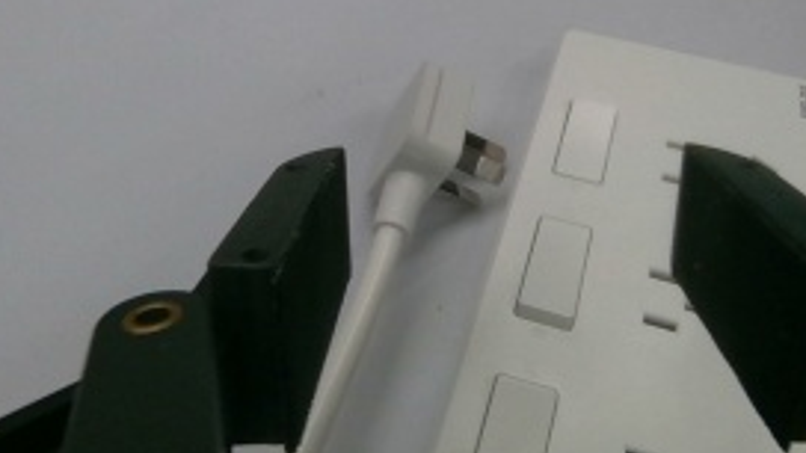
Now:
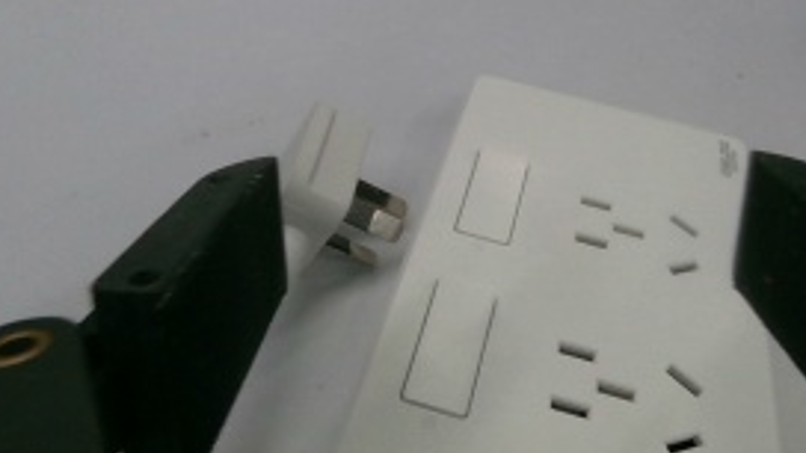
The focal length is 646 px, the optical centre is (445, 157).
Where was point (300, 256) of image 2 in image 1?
[420, 198]
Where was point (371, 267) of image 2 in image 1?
[477, 208]
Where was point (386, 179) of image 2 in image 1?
[485, 128]
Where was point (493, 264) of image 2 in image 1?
[588, 202]
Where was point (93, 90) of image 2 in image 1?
[221, 57]
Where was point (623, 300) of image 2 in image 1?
hidden
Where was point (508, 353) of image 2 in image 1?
[605, 277]
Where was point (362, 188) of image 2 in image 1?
[469, 136]
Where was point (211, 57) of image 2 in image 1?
[319, 22]
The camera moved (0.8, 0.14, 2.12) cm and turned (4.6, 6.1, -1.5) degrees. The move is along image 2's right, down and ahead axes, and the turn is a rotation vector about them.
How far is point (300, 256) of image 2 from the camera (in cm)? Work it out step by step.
Match in image 1: (420, 198)
Lens distortion: small
With the camera's turn undone = (420, 198) rotated by (-4.6, -6.1, 1.5) degrees = (348, 250)
Disparity in x = 348 - 300 = 48 px
Pixels from centre = 348 - 445 = -97 px
Depth = (focal length * move right - pixels from centre * move ahead) / disparity = (646 * 0.8 - (-97) * 2.12) / 48 = (516.8 - (-205.64)) / 48 = 722.44 / 48 = 15.1 cm
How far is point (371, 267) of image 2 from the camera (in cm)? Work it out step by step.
Match in image 1: (477, 208)
Lens distortion: small
With the camera's turn undone = (477, 208) rotated by (-4.6, -6.1, 1.5) degrees = (406, 261)
Disparity in x = 406 - 371 = 35 px
Pixels from centre = 406 - 445 = -39 px
Depth = (focal length * move right - pixels from centre * move ahead) / disparity = (646 * 0.8 - (-39) * 2.12) / 35 = (516.8 - (-82.68)) / 35 = 599.48 / 35 = 17.1 cm
